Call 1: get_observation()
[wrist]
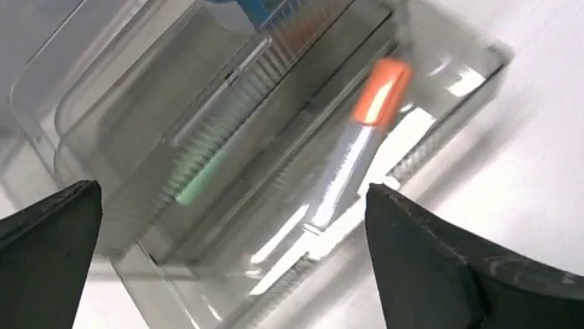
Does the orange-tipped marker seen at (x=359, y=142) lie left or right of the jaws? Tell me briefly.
Confirmed: right.
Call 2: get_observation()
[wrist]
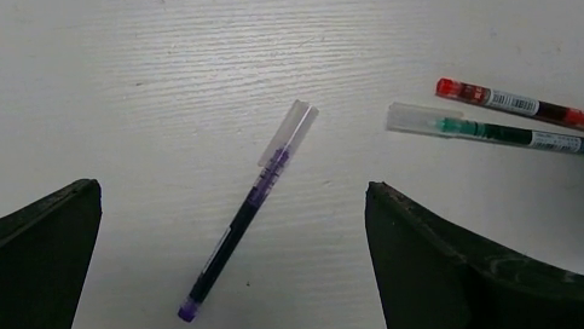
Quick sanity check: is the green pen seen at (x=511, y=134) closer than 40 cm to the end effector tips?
yes
